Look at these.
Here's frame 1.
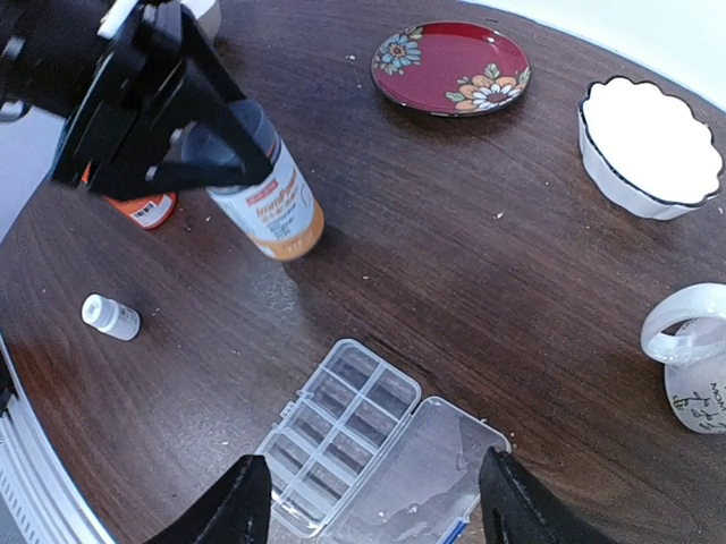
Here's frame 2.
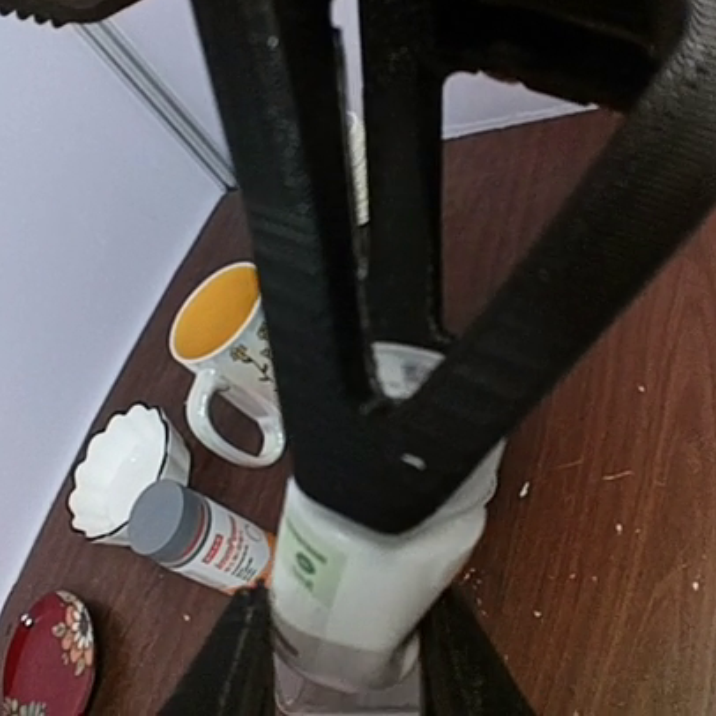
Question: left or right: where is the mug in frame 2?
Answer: left

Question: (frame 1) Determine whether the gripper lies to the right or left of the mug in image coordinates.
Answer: left

